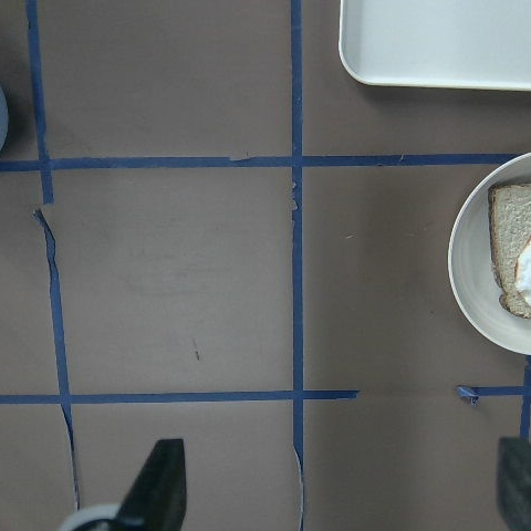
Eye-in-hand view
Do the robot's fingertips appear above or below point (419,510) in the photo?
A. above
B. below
A
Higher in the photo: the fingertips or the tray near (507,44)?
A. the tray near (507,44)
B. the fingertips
A
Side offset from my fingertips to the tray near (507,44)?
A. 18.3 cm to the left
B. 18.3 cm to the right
B
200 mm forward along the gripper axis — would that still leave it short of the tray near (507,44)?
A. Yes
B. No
A
